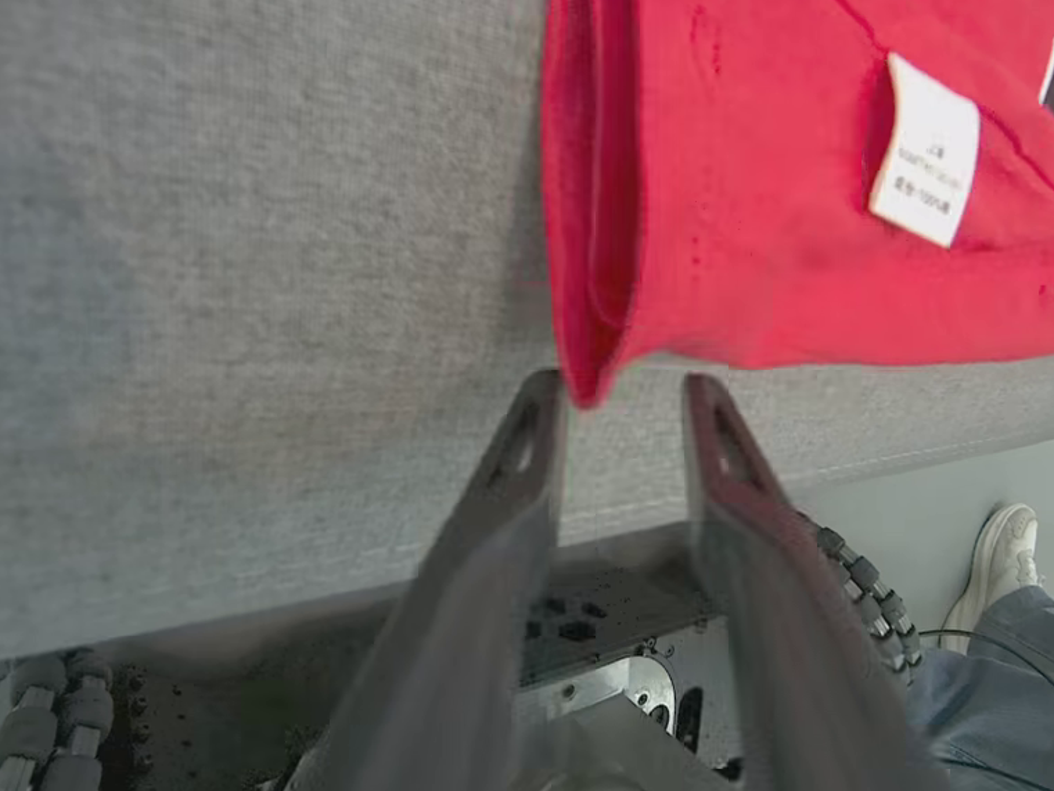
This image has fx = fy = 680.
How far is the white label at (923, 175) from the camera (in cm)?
13.9
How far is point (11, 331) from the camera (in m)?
0.072
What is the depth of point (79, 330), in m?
0.075
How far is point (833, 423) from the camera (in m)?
0.179
